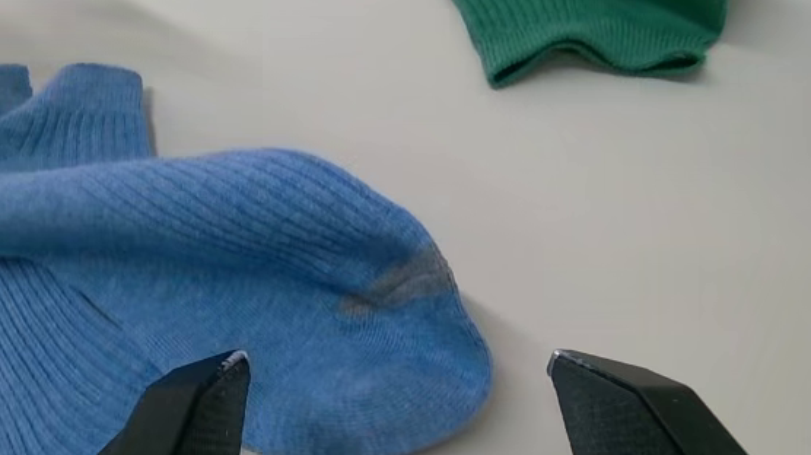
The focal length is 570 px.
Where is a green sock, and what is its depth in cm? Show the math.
Position in the image: (645, 19)
Edge pixels: (466, 24), (722, 24)
Span in pixels = 722 - 466 = 256 px
True span ≈ 8.0 cm
Distance = focal length × true span / span in pixels = 570 × 8.0 / 256 = 17.8 cm
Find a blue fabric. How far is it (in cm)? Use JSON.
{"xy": [69, 264], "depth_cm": 16.5}
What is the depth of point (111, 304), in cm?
15.7
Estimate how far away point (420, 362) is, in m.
0.129
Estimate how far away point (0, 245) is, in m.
0.168
